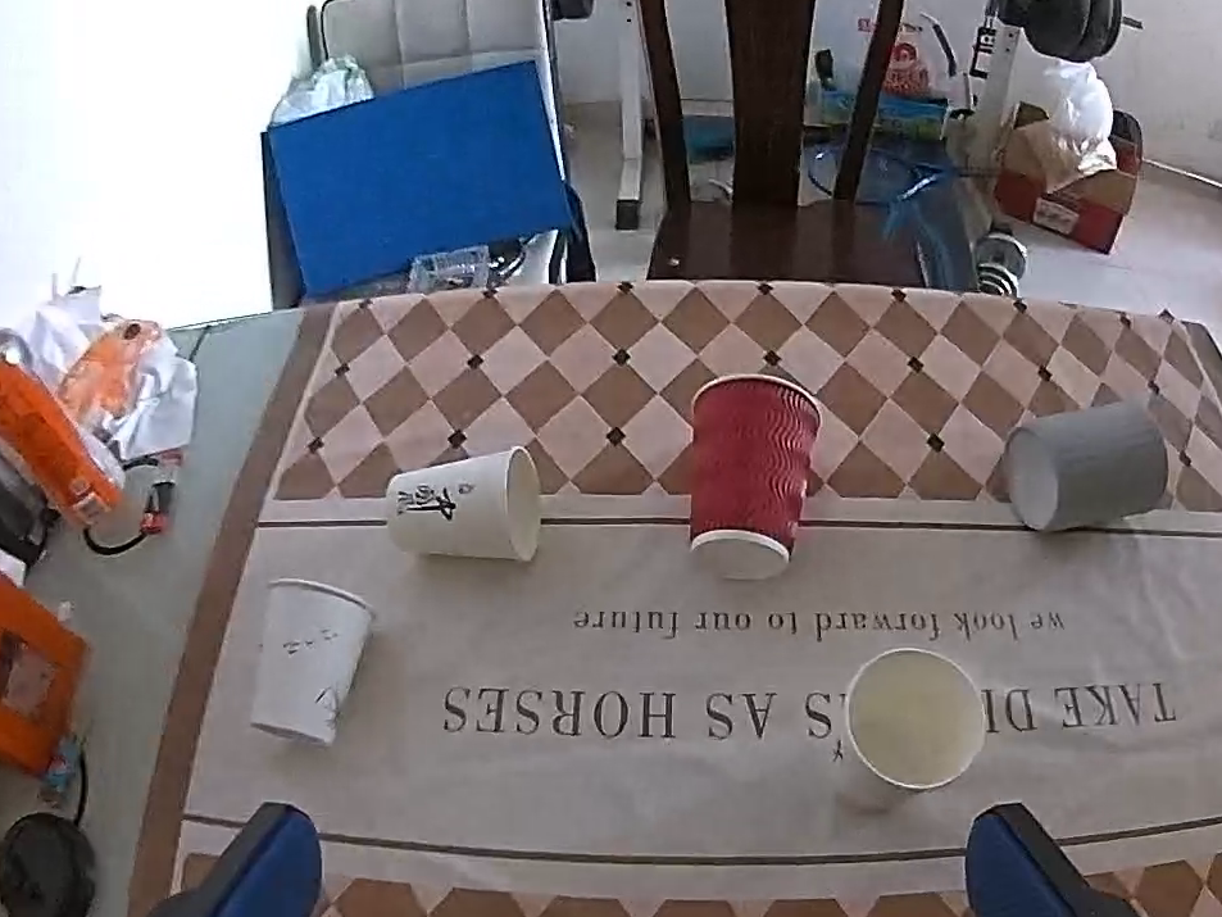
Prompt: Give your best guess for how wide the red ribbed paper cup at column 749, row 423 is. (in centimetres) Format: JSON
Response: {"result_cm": 7}

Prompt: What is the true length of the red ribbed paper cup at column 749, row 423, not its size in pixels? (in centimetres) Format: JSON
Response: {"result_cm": 13}

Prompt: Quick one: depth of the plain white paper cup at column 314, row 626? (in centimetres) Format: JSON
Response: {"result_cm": 44}

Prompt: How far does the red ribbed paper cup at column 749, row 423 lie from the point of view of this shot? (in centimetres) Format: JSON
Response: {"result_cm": 48}

